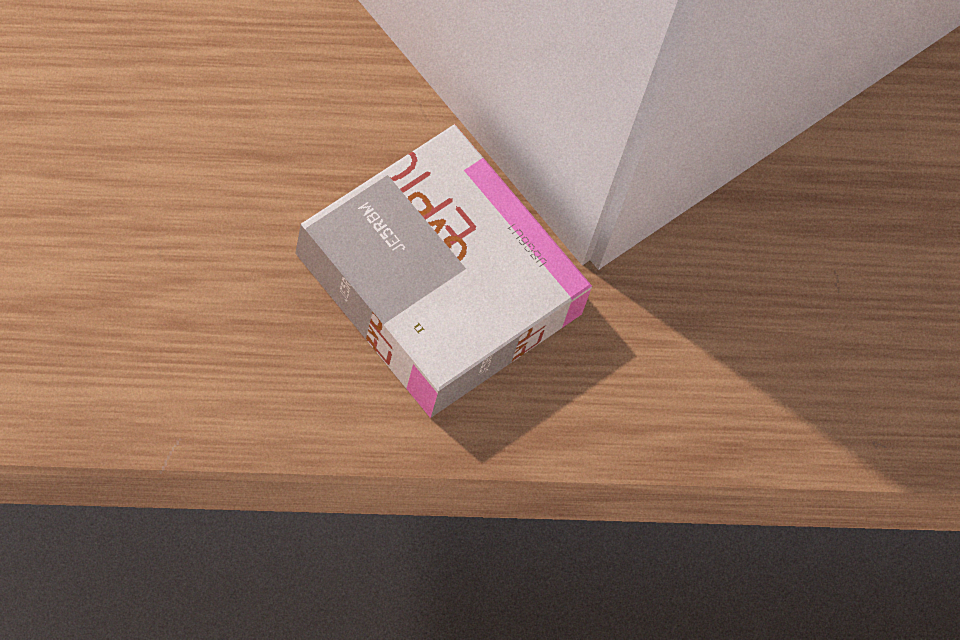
What is the depth value of the box at (442,270) in centimeters? Roughly is fine.
112 centimeters.
What is the depth value of the spot at pixel (487,128) in centimeters? Roughly is fine.
116 centimeters.
What is the depth value of the spot at pixel (900,214) in centimeters? Roughly is fine.
118 centimeters.
What is the depth value of the spot at pixel (846,22) in centimeters? Roughly is fine.
112 centimeters.
